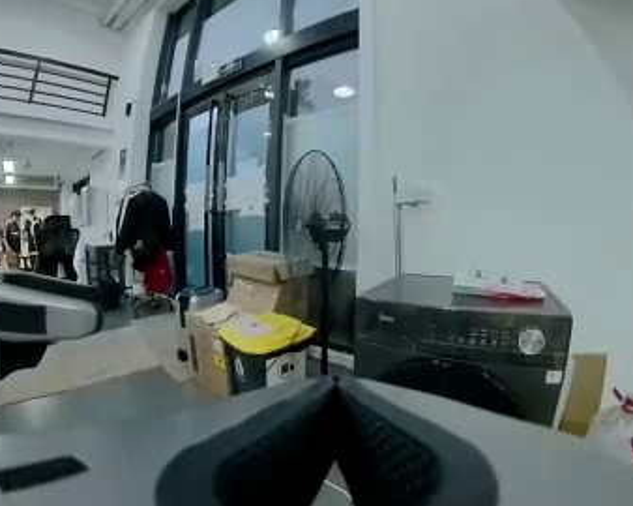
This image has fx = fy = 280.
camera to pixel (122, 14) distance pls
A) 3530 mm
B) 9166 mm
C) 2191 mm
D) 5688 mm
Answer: A) 3530 mm
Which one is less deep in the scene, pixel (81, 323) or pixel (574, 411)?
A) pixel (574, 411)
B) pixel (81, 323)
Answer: B) pixel (81, 323)
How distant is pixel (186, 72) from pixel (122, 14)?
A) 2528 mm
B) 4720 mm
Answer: A) 2528 mm
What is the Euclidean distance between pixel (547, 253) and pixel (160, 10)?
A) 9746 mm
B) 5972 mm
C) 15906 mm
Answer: B) 5972 mm
